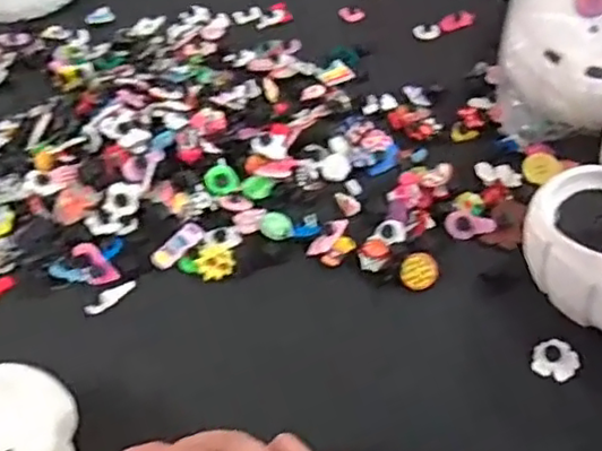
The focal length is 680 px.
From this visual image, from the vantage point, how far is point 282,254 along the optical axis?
1.733 feet

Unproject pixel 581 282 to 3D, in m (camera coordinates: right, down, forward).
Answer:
(0.178, 0.036, 0.416)

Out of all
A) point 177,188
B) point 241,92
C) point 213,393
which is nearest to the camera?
point 213,393

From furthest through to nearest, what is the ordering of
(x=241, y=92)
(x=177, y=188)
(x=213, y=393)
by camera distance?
(x=241, y=92) → (x=177, y=188) → (x=213, y=393)

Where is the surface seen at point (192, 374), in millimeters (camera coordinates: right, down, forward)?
(-74, 105, 515)

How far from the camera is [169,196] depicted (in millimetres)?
573

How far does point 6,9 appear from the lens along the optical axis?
2.501 ft

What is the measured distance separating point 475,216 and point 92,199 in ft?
1.00

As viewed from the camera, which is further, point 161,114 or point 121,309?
point 161,114

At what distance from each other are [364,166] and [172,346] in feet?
0.67

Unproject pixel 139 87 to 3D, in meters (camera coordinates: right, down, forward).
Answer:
(-0.146, -0.129, 0.651)

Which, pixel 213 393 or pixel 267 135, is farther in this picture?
pixel 267 135

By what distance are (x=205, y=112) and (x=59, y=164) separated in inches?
4.94

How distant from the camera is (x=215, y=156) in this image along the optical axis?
0.58 m

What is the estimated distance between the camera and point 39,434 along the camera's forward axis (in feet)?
1.39

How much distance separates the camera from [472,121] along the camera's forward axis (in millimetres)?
576

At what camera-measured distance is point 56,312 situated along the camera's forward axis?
0.53 meters

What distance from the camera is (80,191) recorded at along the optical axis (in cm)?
58.2

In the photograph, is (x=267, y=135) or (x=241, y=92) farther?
(x=241, y=92)

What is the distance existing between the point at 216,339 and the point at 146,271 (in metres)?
0.07

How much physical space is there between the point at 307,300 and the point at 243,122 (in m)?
0.18

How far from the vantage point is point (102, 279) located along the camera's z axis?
54.2 cm

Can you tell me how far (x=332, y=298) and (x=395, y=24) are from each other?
14.00 inches
